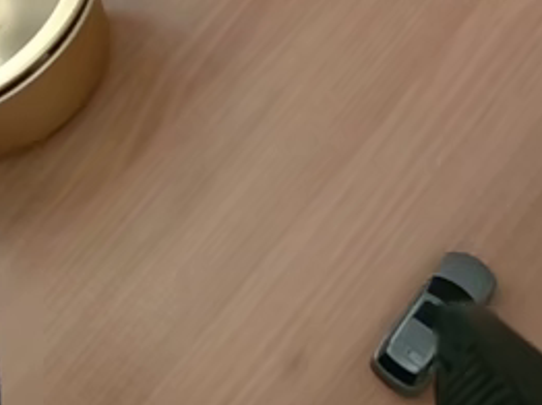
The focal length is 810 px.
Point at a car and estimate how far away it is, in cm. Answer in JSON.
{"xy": [462, 282], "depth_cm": 34.6}
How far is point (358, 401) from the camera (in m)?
0.34
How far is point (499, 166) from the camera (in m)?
0.39
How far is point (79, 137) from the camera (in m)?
0.43
